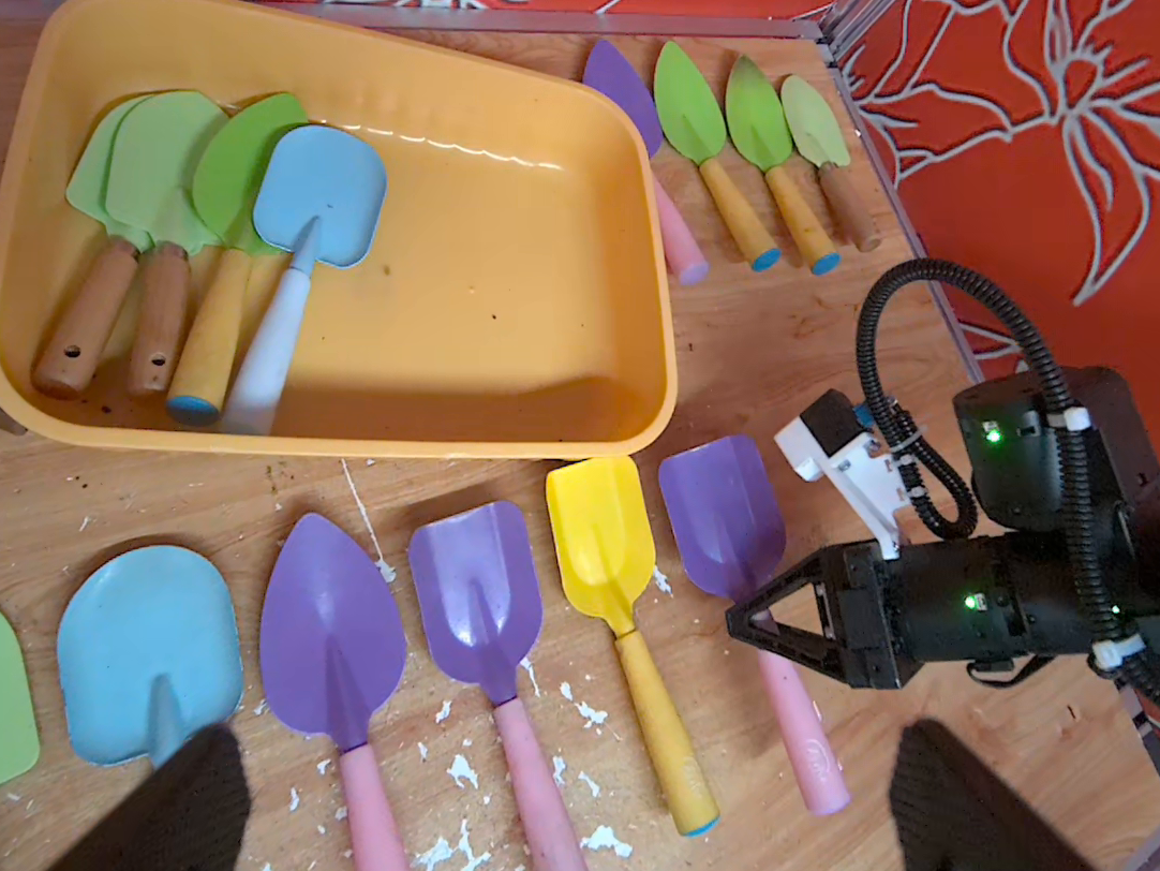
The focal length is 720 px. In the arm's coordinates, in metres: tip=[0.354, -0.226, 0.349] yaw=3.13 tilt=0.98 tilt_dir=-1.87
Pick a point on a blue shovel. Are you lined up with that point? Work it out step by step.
Blue shovel: at (148, 628)
Where the gripper would land, going straight down: (313, 736)
Offset right in the picture ≈ -0.084 m
Offset up in the picture ≈ 0.044 m
Picture right, in the arm's axes = (cos(yaw), sin(yaw)) = (cos(3.13), sin(3.13)) = (-1.000, 0.012)
Picture up, in the arm's axes = (-sin(yaw), cos(yaw)) = (-0.012, -1.000)
Move = offset right * picture right + offset up * picture up = -0.084 * (-1.000, 0.012) + 0.044 * (-0.012, -1.000) = (0.083, -0.045) m
Goal = tip + move = (0.354, -0.226) + (0.083, -0.045) = (0.437, -0.271) m
Length of the move = sqrt(0.083^2 + (-0.045)^2) = 0.094 m
Lined up (within 0.02 m)? 0.094 >= 0.02, so no
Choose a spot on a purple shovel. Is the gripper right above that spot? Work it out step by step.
Purple shovel: at (333, 646)
Where the gripper would land, going straight down: (313, 736)
Offset right in the picture ≈ 0.004 m
Offset up in the picture ≈ 0.040 m
Picture right, in the arm's axes = (cos(yaw), sin(yaw)) = (cos(3.13), sin(3.13)) = (-1.000, 0.012)
Picture up, in the arm's axes = (-sin(yaw), cos(yaw)) = (-0.012, -1.000)
Move = offset right * picture right + offset up * picture up = 0.004 * (-1.000, 0.012) + 0.040 * (-0.012, -1.000) = (-0.004, -0.040) m
Goal = tip + move = (0.354, -0.226) + (-0.004, -0.040) = (0.350, -0.266) m
Length of the move = sqrt((-0.004)^2 + (-0.040)^2) = 0.040 m
Lined up (within 0.02 m)? 0.040 >= 0.02, so no
